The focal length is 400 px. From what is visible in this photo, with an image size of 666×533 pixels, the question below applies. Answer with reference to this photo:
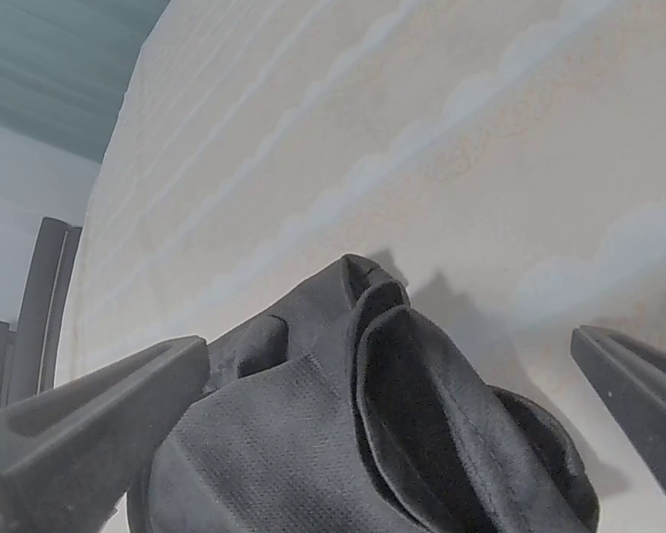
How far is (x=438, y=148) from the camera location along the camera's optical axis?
144mm

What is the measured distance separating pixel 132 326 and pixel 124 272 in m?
0.11

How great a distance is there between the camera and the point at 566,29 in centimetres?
10.4

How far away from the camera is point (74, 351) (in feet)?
2.41

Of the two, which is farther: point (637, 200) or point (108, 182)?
point (108, 182)

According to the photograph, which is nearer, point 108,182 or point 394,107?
point 394,107

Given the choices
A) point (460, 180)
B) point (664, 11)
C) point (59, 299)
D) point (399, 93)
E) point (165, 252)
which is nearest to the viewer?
point (664, 11)

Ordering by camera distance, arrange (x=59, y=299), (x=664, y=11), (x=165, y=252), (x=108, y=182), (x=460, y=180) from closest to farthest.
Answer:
(x=664, y=11) → (x=460, y=180) → (x=165, y=252) → (x=108, y=182) → (x=59, y=299)

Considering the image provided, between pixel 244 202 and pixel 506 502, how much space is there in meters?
0.22

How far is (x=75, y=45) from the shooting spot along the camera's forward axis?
1.54 meters

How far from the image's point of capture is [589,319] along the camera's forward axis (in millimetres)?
97

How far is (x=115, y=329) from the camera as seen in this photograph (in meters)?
0.49

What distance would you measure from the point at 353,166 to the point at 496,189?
0.254 ft

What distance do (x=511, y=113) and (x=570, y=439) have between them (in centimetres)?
10.2

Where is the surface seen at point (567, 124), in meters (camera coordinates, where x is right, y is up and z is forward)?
(0.072, 0.040, 0.104)

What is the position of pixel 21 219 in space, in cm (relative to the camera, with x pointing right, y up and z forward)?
(-183.5, 15.1, 206.4)

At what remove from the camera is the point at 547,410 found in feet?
0.34

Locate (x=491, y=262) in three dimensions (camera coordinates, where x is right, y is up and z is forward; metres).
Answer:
(0.050, 0.000, 0.123)

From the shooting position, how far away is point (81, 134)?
2.13 metres

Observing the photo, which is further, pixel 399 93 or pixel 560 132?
pixel 399 93

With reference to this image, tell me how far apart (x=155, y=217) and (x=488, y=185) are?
0.40m

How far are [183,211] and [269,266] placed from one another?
17.8 centimetres

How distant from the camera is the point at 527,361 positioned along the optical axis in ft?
0.36
